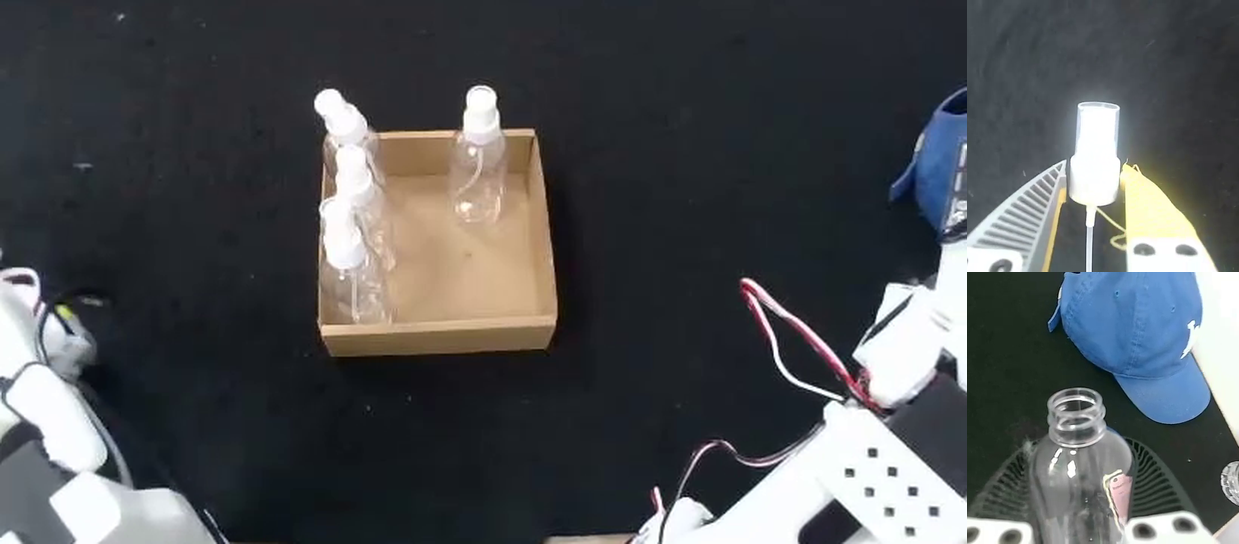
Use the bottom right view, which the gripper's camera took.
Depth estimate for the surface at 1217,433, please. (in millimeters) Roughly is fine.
It's about 380 millimeters away.
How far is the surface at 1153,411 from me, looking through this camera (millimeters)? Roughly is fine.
339 millimeters, roughly.
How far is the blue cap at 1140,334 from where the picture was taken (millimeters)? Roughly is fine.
280 millimeters or so.
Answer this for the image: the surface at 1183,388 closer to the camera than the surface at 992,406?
no
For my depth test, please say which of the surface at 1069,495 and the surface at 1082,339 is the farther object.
The more distant is the surface at 1082,339.
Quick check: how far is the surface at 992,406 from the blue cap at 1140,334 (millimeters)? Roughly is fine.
Somewhere around 176 millimeters.
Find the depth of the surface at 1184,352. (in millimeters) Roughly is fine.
It's about 308 millimeters away.
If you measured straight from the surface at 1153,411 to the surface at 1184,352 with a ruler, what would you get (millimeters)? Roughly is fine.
Around 84 millimeters, point to point.
